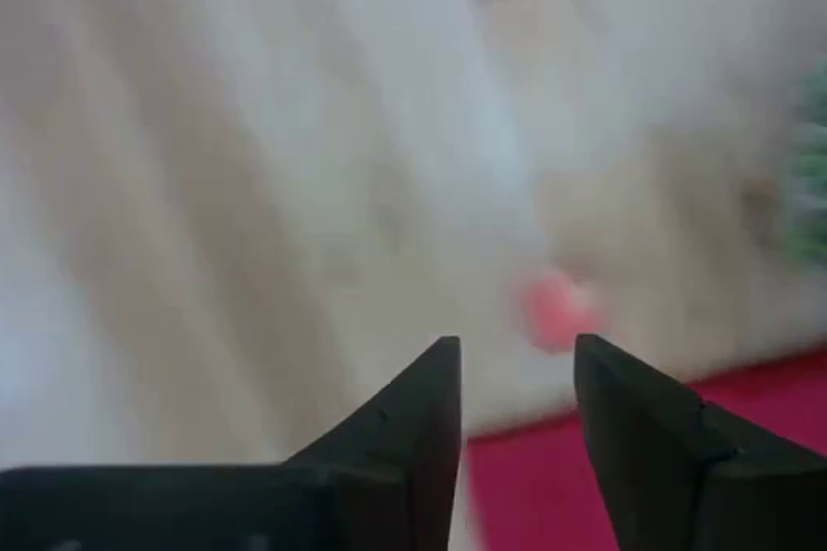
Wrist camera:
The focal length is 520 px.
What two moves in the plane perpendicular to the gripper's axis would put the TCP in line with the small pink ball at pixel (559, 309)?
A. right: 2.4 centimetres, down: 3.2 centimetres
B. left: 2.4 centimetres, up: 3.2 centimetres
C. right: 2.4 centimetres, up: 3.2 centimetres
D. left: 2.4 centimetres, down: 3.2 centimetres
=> A
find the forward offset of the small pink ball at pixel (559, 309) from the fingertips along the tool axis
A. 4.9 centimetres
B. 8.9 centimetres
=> B
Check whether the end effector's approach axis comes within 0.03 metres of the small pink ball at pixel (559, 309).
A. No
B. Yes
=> A
